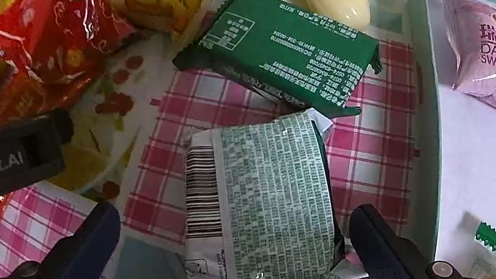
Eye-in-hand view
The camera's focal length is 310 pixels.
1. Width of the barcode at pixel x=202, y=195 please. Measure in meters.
That'd be about 0.011 m.
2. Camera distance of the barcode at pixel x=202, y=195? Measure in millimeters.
Close to 100 mm.
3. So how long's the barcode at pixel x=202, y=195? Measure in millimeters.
I'd say 32 mm.
